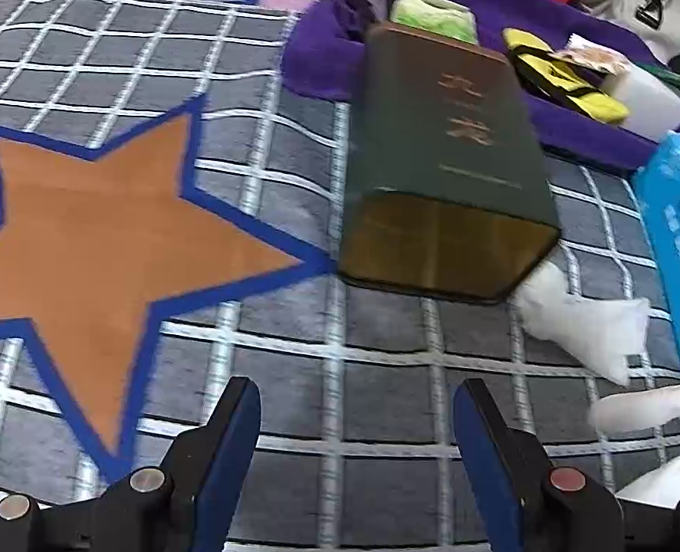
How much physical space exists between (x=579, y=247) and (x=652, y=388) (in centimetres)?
9.1

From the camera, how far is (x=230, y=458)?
8.9 cm

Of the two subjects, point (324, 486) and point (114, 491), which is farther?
point (324, 486)

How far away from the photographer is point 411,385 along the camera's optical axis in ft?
0.592

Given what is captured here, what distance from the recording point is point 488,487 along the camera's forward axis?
0.274ft

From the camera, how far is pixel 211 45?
26.3cm

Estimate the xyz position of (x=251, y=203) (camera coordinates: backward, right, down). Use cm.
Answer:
(-20.4, -3.9, -3.2)

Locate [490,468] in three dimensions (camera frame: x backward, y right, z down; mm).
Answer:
(-85, 29, 38)

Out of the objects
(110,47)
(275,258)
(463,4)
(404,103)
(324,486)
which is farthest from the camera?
(463,4)

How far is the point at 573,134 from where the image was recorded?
10.36 inches

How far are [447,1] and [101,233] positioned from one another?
0.277 meters

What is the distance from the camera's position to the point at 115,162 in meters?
0.202

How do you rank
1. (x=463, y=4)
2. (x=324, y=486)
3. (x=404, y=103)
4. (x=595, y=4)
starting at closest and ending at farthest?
(x=324, y=486), (x=404, y=103), (x=463, y=4), (x=595, y=4)

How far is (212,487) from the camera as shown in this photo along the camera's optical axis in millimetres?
78

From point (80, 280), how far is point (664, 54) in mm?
563

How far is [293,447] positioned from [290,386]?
0.023m

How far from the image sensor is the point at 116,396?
0.499 ft

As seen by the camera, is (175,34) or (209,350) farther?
(175,34)

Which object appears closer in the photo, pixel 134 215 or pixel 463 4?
pixel 134 215

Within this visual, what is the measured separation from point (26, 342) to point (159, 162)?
103mm

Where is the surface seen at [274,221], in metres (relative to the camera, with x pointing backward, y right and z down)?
(-0.203, -0.029, -0.024)

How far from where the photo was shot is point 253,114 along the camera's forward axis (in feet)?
0.755

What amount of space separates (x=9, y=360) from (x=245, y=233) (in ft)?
0.370
